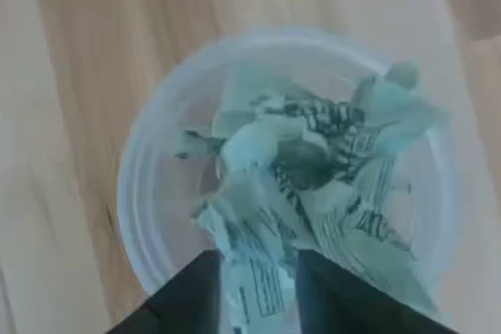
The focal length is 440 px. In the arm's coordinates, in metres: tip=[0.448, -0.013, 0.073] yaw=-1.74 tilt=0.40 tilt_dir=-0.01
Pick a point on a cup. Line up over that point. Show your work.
Cup: pixel (138, 177)
Spot straight below the gripper: (257, 255)
Error right in the picture ≈ -0.039 m
Error up in the picture ≈ 0.024 m
Picture right, in the arm's axes = (cos(yaw), sin(yaw)) = (cos(-1.74), sin(-1.74)) = (-0.168, -0.986)
Picture up, in the arm's axes = (-sin(yaw), cos(yaw)) = (0.986, -0.168)
Move = error right × picture right + error up × picture up = -0.039 × (-0.168, -0.986) + 0.024 × (0.986, -0.168) = (0.030, 0.034) m
New position = tip + move = (0.448, -0.013) + (0.030, 0.034) = (0.478, 0.021) m
Length of the move = √(0.030² + 0.034²) = 0.045 m
Lined up before moving (within 0.02 m)? 0.045 ≥ 0.02, so no
